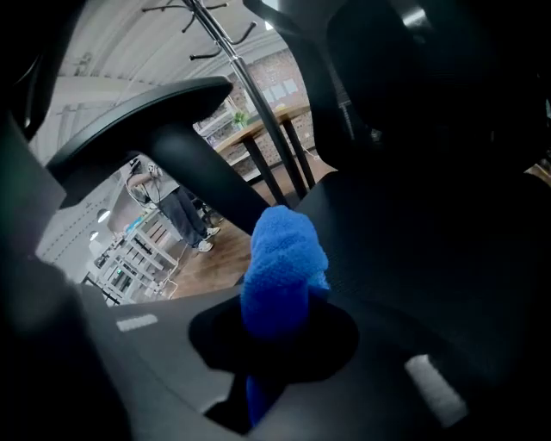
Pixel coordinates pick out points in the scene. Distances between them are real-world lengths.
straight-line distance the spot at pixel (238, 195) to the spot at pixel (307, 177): 945 mm
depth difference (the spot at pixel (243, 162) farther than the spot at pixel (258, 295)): 2504 mm
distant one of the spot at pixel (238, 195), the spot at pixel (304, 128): the spot at pixel (304, 128)
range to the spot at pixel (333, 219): 148 mm
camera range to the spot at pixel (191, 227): 1381 mm
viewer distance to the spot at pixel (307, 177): 1006 mm
